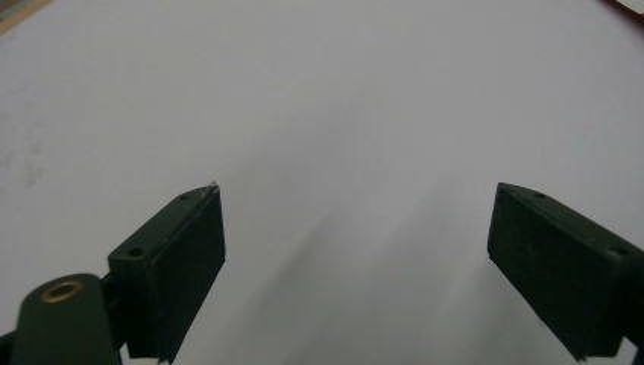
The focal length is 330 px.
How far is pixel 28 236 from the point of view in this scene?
0.165 meters

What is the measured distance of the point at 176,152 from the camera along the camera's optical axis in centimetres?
17.2

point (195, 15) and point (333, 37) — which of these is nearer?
point (333, 37)

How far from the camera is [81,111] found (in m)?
0.205

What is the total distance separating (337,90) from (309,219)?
72 millimetres

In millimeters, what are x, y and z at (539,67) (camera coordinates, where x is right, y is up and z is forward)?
(101, 53, 152)

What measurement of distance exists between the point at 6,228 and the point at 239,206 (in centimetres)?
12.9

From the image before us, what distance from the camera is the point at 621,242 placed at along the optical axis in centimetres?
6.4

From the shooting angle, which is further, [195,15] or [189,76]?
[195,15]

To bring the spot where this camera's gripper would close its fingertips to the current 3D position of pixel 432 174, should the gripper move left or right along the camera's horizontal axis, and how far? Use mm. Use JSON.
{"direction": "right", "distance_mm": 36}

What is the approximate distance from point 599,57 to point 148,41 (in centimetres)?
26.2

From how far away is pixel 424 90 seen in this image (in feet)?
0.521

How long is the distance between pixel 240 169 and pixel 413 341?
104 mm

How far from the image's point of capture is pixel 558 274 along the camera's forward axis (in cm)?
7.3

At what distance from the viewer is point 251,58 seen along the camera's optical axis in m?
0.196

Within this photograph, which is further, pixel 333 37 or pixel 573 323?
pixel 333 37

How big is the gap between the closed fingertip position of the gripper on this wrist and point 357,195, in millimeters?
27

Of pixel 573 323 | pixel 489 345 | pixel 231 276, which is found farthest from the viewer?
pixel 231 276

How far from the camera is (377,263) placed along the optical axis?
0.124m

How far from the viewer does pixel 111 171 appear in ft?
0.575

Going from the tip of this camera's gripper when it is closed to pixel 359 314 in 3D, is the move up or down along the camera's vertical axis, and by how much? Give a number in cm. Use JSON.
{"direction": "down", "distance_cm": 3.9}

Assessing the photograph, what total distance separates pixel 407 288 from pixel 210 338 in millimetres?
76

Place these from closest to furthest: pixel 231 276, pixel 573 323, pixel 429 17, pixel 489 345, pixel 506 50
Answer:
pixel 573 323 → pixel 489 345 → pixel 231 276 → pixel 506 50 → pixel 429 17

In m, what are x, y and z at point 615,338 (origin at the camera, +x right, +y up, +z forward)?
(0.058, -0.031, 0.065)

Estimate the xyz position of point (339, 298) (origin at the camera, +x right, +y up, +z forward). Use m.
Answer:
(0.006, -0.043, 0.121)

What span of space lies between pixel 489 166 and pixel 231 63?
0.503ft

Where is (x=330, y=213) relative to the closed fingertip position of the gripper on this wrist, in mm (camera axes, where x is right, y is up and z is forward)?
(-6, -6, 25)
